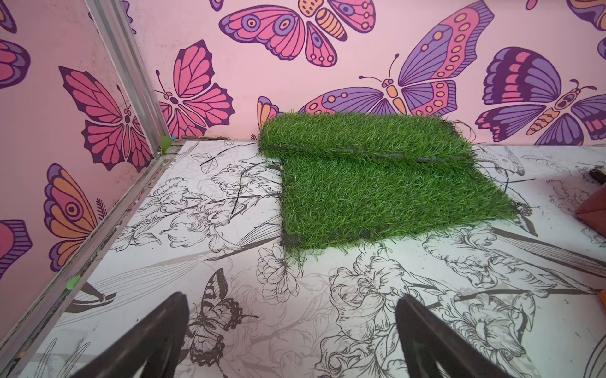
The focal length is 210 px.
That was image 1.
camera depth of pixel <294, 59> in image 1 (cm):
37.9
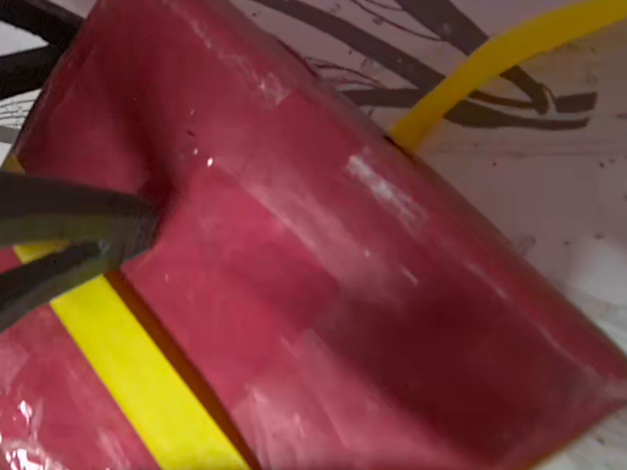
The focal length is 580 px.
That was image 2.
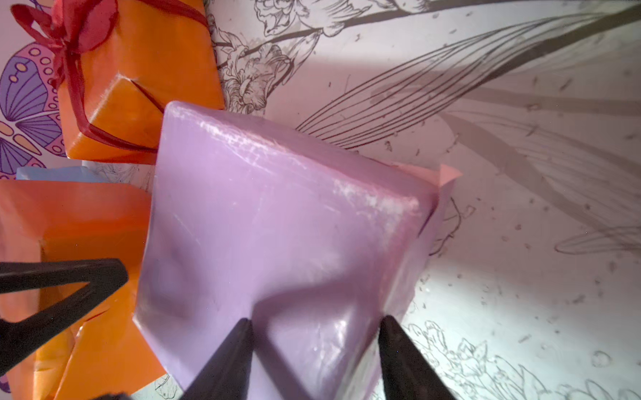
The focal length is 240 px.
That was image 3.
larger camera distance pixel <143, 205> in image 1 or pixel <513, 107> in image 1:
pixel <513, 107> in image 1
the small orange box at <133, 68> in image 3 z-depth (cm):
15.5
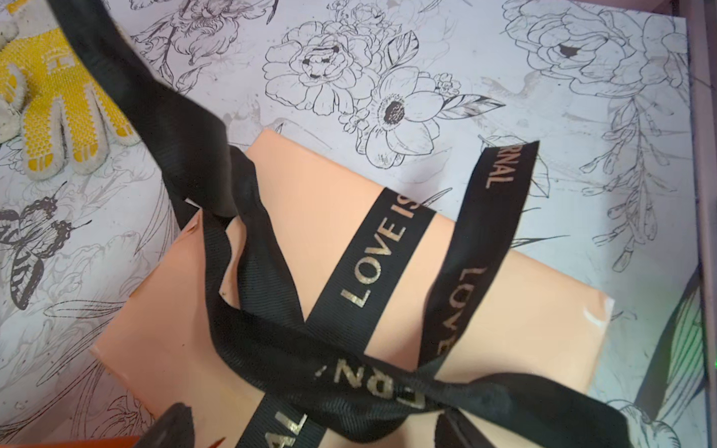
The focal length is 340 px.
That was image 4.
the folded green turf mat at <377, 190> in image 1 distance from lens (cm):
30.7
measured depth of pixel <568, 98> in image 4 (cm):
28.1
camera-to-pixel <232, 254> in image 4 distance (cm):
14.2
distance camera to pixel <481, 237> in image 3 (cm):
12.3
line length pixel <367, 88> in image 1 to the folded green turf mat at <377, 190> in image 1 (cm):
20.6
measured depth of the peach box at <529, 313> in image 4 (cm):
13.0
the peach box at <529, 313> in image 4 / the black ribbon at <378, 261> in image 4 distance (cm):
5.7
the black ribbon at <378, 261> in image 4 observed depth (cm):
14.4
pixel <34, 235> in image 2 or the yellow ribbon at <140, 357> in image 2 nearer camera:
pixel <34, 235> in image 2
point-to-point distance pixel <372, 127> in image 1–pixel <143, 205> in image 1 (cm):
37.8
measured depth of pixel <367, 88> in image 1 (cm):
40.4
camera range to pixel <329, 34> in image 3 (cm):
16.3
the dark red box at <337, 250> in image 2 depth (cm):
12.9
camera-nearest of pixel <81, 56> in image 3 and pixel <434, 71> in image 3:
pixel <434, 71> in image 3
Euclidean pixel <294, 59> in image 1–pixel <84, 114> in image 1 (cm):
33.4
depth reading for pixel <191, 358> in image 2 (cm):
13.9
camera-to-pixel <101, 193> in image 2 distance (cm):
12.1
